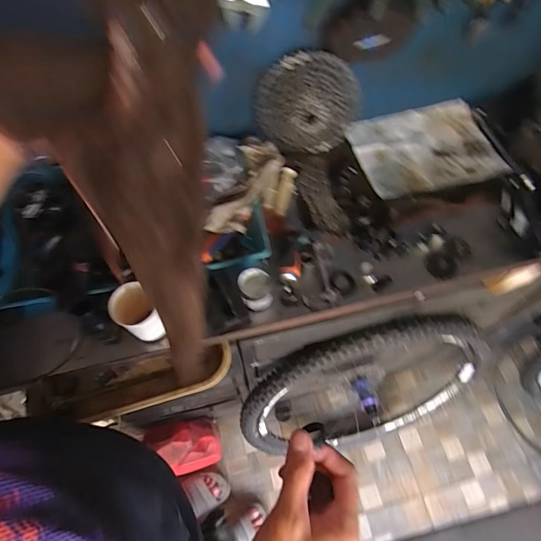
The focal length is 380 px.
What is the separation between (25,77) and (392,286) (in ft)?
2.18

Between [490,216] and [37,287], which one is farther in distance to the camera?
[490,216]

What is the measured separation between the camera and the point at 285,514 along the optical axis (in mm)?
288

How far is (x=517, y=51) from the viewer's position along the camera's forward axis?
0.78 meters

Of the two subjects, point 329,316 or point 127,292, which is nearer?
point 127,292

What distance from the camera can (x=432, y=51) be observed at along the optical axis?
702mm

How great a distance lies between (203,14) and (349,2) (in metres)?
0.45

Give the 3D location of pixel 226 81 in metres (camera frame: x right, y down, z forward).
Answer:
(-0.085, -0.366, 0.742)

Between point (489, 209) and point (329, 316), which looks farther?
point (489, 209)

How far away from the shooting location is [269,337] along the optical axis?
75.7cm

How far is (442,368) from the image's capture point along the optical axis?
1409 millimetres

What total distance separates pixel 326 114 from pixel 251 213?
0.23 meters

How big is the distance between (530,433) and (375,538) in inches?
25.91

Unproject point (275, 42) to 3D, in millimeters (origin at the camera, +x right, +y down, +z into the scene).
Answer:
(9, -398, 666)

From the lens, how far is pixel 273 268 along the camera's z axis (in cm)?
67.1

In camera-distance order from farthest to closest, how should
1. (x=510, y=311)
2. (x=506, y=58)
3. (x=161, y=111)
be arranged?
(x=510, y=311) > (x=506, y=58) > (x=161, y=111)

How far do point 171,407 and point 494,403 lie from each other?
117.2cm

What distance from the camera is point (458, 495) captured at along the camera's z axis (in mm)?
1282

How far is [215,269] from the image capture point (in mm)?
668

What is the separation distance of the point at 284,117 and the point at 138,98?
0.56 metres

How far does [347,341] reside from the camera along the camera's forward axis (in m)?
0.84

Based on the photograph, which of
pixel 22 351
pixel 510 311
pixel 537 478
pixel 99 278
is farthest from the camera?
pixel 537 478

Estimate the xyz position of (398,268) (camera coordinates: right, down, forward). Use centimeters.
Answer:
(23.0, -0.3, 68.6)
